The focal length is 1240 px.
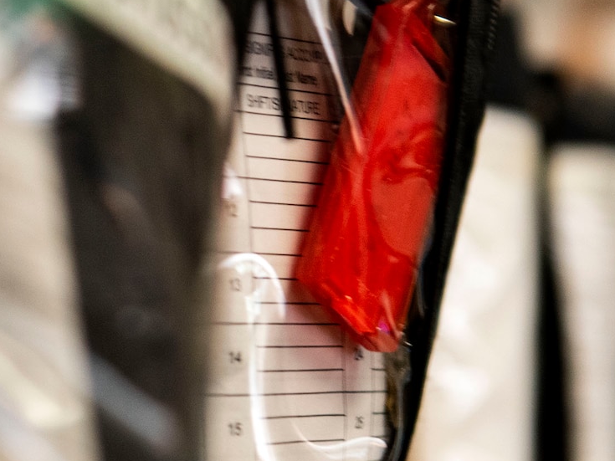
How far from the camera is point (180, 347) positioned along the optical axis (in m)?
0.29

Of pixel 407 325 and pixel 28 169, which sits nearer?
pixel 28 169

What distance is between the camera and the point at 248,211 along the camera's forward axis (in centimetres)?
37

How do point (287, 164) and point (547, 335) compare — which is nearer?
point (287, 164)

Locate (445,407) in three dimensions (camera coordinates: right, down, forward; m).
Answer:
(0.06, 0.07, 0.54)

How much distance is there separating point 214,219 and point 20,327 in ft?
0.29

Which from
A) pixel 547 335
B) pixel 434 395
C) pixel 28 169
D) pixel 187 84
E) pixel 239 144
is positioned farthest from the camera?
pixel 547 335

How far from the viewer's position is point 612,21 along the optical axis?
2.89 feet

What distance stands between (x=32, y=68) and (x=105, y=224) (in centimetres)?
4

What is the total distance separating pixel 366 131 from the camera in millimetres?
386

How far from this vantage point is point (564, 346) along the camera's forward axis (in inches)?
26.6

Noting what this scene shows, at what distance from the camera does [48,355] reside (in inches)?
9.7

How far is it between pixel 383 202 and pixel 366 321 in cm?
4

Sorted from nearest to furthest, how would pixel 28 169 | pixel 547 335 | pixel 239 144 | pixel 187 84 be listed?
pixel 28 169 < pixel 187 84 < pixel 239 144 < pixel 547 335

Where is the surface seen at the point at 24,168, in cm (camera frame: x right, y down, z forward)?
(-6, -1, 24)

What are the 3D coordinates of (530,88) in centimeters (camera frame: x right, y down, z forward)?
(10, -7, 59)

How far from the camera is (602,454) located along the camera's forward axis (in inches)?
29.5

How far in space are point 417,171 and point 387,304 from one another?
4cm

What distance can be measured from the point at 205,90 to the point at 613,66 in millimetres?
616

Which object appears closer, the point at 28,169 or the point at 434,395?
the point at 28,169

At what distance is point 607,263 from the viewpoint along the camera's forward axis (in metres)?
0.73

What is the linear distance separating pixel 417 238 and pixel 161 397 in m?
0.15

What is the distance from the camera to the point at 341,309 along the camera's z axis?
0.38 meters
